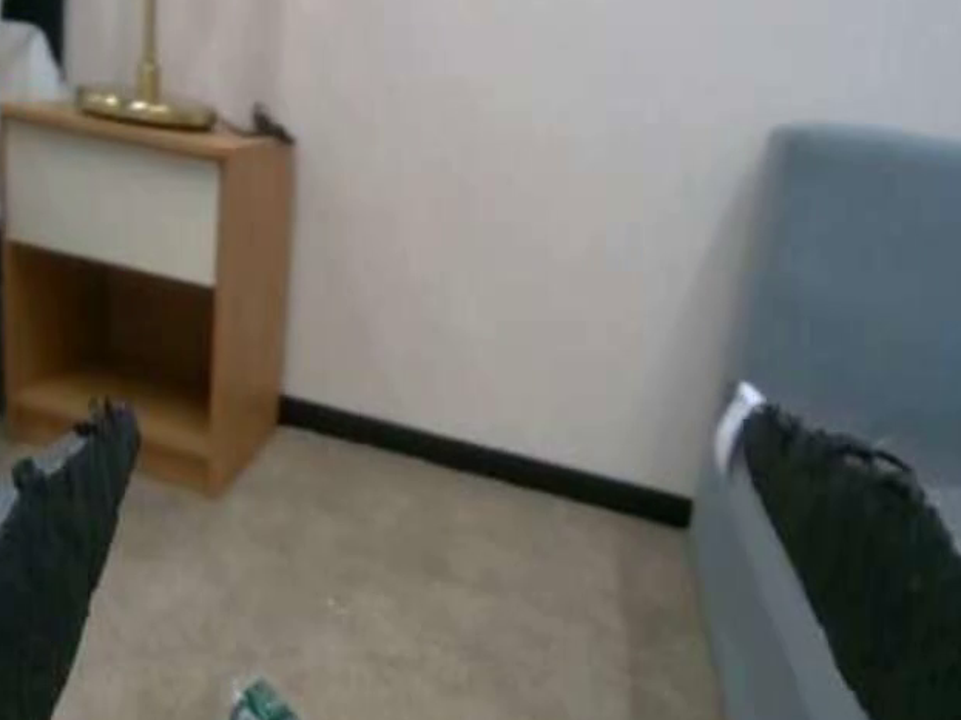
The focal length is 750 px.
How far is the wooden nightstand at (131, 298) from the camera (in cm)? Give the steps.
Real span ~ 48.1 cm
Opposite edges: (2, 292), (283, 306)
Span in pixels = sqrt((283 - 2)**2 + (306 - 292)**2) = 281 px
Depth = focal length * real span / span in pixels = 750 * 48.1 / 281 = 128.4 cm
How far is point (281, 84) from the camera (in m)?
1.425
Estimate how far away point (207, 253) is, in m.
1.161
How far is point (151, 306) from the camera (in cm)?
149.5
